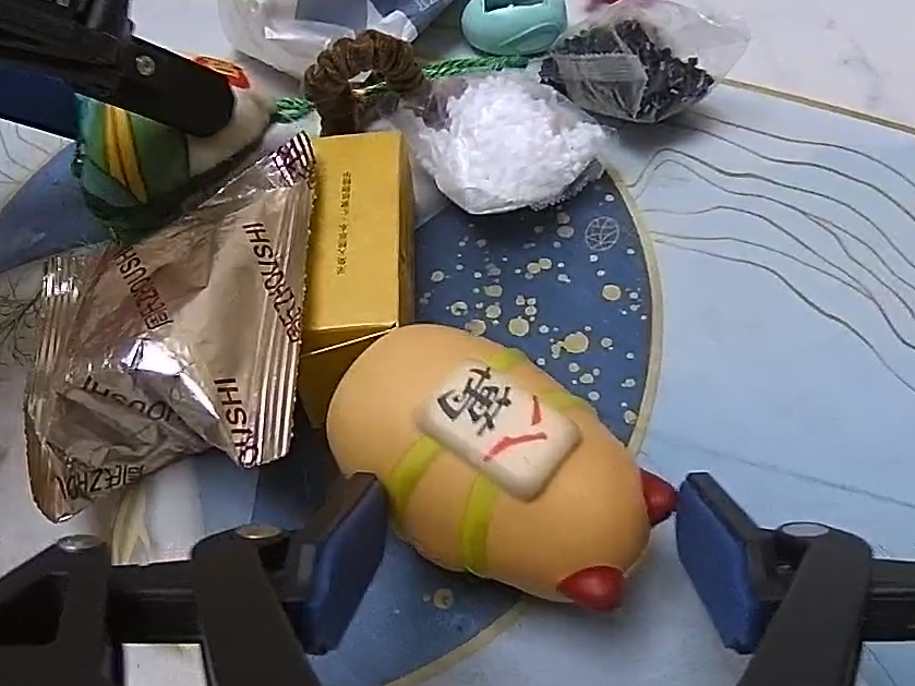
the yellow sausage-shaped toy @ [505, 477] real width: 1.6 inches
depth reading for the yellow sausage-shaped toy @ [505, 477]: 5.4 inches
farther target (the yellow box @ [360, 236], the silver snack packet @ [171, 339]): The yellow box
